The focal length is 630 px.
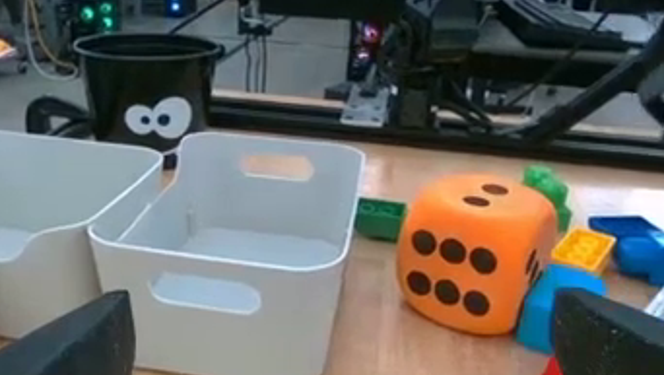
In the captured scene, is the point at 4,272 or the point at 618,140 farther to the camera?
the point at 618,140

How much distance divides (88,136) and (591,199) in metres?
0.52

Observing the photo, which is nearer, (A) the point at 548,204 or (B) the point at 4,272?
(B) the point at 4,272

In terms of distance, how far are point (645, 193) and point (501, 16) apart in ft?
2.05

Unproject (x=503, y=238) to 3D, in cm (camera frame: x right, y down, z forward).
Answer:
(10.1, 3.0, 38.1)

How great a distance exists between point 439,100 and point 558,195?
252mm

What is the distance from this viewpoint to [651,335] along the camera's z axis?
87mm

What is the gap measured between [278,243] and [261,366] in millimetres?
166

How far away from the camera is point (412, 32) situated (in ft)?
2.32

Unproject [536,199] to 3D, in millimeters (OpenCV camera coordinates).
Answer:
(129, 8, 410)

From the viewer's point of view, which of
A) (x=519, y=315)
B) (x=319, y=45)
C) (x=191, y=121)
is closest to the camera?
(x=519, y=315)

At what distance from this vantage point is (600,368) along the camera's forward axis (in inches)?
3.73

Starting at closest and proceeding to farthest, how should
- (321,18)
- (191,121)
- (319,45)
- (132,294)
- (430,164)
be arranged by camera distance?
(132,294) → (191,121) → (430,164) → (321,18) → (319,45)

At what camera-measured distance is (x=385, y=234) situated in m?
0.51

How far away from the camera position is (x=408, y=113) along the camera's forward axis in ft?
2.45

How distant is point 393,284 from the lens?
1.491ft

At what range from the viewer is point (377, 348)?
0.39 m

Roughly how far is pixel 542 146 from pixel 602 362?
670 millimetres

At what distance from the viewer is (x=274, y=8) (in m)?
1.13

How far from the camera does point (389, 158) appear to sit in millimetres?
696

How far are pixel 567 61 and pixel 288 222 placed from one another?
689 millimetres

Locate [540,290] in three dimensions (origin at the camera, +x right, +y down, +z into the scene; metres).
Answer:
(0.127, 0.064, 0.397)

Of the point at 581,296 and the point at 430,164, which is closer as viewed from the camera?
the point at 581,296
